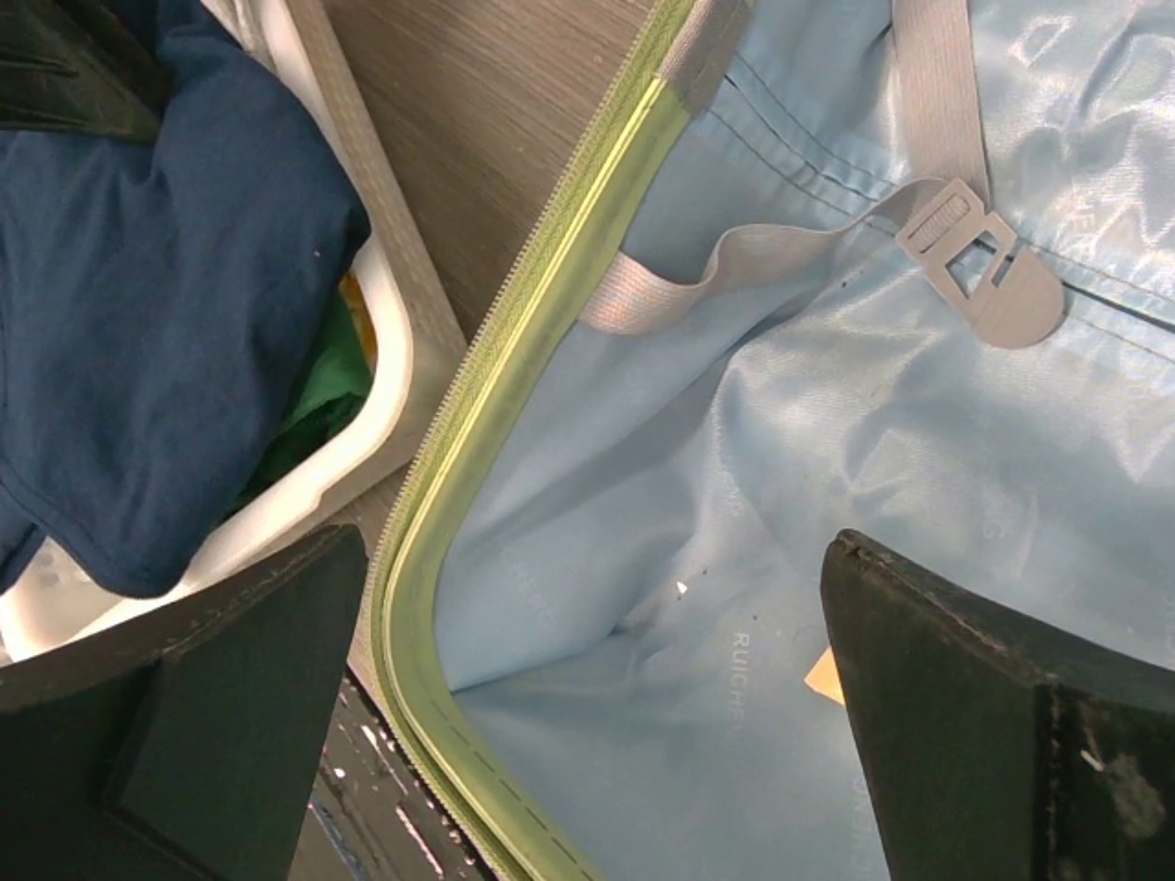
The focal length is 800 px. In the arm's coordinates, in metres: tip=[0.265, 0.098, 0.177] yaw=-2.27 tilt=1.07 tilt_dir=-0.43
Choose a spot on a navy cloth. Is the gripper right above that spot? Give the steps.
Navy cloth: pixel (155, 257)
Where the gripper would land: (784, 550)
Offset right in the image ≈ -0.193 m
Offset up in the image ≈ 0.104 m
Image right, in the arm's axes = (cos(yaw), sin(yaw)) = (cos(-2.27), sin(-2.27)) = (-0.644, -0.765)
Image up, in the arm's axes = (-sin(yaw), cos(yaw)) = (0.765, -0.644)
Move = offset right × image right + offset up × image up = -0.193 × (-0.644, -0.765) + 0.104 × (0.765, -0.644) = (0.204, 0.081) m
New position = tip + move = (0.265, 0.098) + (0.204, 0.081) = (0.469, 0.179) m
Distance to move = √(0.204² + 0.081²) = 0.219 m
Lined up (within 0.02 m)? 0.219 ≥ 0.02, so no
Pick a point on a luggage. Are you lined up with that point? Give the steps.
Luggage: pixel (786, 358)
Where the gripper would land: (784, 550)
Offset right in the image ≈ 0.008 m
Offset up in the image ≈ 0.067 m
Image right, in the arm's axes = (cos(yaw), sin(yaw)) = (cos(-2.27), sin(-2.27)) = (-0.644, -0.765)
Image up, in the arm's axes = (-sin(yaw), cos(yaw)) = (0.765, -0.644)
Move = offset right × image right + offset up × image up = 0.008 × (-0.644, -0.765) + 0.067 × (0.765, -0.644) = (0.046, -0.049) m
New position = tip + move = (0.265, 0.098) + (0.046, -0.049) = (0.311, 0.049) m
Distance to move = √(0.046² + (-0.049)²) = 0.067 m
Lined up (within 0.02 m)? 0.067 ≥ 0.02, so no
